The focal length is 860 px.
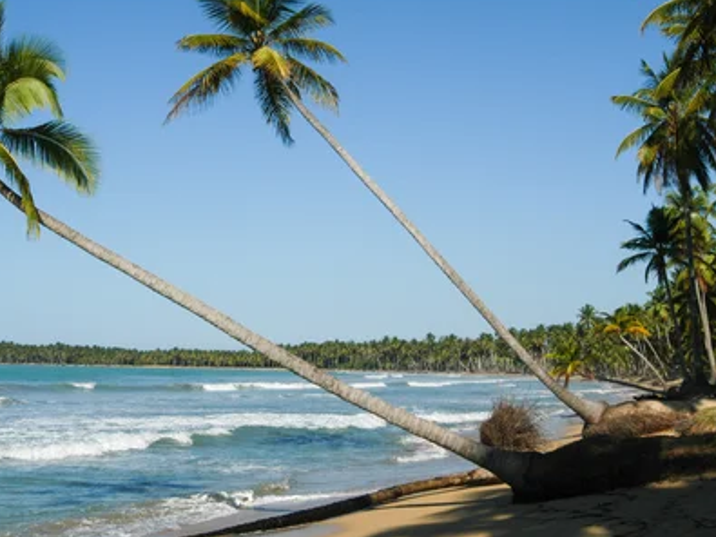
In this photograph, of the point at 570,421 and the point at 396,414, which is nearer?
the point at 396,414

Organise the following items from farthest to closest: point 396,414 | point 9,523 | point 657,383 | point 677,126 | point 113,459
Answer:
point 657,383, point 677,126, point 113,459, point 9,523, point 396,414

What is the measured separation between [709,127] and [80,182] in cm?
2202

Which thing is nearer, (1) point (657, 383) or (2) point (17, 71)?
(2) point (17, 71)

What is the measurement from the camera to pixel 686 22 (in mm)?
25192

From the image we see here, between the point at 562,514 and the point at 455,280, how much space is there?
383 inches

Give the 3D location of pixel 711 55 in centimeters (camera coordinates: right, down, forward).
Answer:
(932, -565, 2322)

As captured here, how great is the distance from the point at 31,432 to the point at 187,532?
18931mm

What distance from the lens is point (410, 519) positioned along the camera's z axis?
11.9 metres

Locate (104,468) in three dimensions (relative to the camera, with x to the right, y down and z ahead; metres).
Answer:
(-6.39, 5.04, 21.44)

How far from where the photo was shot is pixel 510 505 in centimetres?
1097

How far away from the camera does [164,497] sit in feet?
55.7

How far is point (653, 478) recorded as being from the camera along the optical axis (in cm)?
997

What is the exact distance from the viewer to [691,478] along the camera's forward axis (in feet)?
32.1

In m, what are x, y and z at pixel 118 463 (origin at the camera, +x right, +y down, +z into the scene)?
(-6.36, 5.17, 22.64)

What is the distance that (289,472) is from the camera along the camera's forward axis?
2099cm

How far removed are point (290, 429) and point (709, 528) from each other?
27693mm

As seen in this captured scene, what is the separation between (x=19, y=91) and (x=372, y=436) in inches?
896

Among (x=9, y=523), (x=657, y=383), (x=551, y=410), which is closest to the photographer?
(x=9, y=523)

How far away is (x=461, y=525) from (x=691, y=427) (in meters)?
6.01

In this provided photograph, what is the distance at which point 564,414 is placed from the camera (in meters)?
40.0

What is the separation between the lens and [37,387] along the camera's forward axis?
234 feet

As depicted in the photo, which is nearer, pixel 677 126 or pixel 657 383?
pixel 677 126
